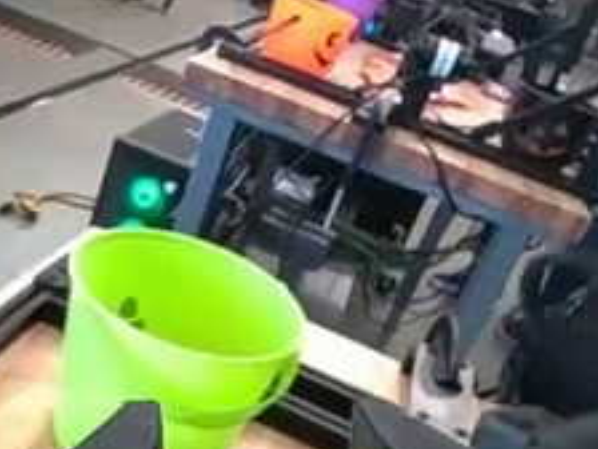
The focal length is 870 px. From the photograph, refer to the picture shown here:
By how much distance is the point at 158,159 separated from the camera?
219.1 centimetres

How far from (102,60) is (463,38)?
3.56 m

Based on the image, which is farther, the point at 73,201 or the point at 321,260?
the point at 73,201

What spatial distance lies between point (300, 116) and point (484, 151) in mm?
362

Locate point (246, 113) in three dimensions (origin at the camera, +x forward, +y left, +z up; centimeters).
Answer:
(164.5, 10.3, 20.6)

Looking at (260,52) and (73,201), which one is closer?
(260,52)

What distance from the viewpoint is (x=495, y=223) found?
63.66 inches

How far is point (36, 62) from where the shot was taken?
4.34 metres

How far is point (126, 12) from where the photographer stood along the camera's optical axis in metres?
5.79

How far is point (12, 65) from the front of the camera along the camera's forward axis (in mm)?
4146

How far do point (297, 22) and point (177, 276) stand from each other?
1.32 meters

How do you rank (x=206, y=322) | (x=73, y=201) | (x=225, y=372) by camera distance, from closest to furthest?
(x=225, y=372) < (x=206, y=322) < (x=73, y=201)

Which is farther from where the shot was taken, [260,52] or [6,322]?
[260,52]

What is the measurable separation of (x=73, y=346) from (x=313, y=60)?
4.610 feet

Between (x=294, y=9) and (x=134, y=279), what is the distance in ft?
4.42

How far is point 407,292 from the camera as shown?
2658mm

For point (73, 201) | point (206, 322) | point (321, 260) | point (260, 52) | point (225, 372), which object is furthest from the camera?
point (73, 201)

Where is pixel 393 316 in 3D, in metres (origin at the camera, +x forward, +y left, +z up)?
(2.636, -0.274, -0.279)

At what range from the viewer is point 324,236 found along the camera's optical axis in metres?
2.65

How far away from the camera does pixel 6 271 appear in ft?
7.89

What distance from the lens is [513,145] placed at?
70.74 inches

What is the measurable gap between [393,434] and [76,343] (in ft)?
1.34

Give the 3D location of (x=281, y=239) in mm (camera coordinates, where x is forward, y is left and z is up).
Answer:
(2625, 60, -47)
